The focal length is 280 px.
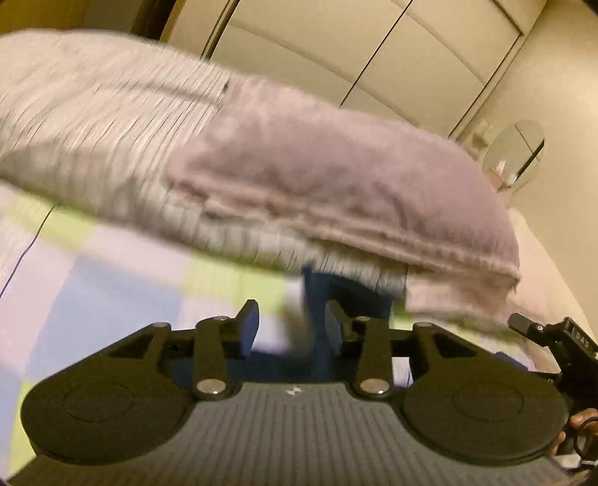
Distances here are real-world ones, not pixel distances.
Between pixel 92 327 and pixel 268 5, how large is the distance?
191.6 cm

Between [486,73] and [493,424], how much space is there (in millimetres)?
2487

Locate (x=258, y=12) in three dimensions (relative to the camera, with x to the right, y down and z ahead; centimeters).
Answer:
(-22.6, -145.9, 130.4)

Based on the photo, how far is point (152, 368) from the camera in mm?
61

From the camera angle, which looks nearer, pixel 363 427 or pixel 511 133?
pixel 363 427

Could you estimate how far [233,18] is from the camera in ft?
4.331

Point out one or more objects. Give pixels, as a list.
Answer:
- round mirror (516,153)
- grey striped quilt (93,123)
- mauve blanket (336,180)
- dark blue garment (318,310)
- checked bedsheet (112,299)

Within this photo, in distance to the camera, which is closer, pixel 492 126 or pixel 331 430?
pixel 331 430

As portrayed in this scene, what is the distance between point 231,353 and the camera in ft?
0.306

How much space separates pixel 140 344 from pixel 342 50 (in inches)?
77.14

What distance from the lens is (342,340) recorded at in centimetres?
9.5

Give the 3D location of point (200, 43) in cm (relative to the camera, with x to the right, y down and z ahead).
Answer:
(-62.1, -132.1, 142.0)

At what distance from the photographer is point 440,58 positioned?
1462mm

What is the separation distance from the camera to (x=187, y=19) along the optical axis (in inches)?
50.23

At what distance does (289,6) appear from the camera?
1277 millimetres

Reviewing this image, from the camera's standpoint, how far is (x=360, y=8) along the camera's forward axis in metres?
1.271

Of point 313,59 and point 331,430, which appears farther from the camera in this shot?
point 313,59

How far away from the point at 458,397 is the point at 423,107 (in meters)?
2.202
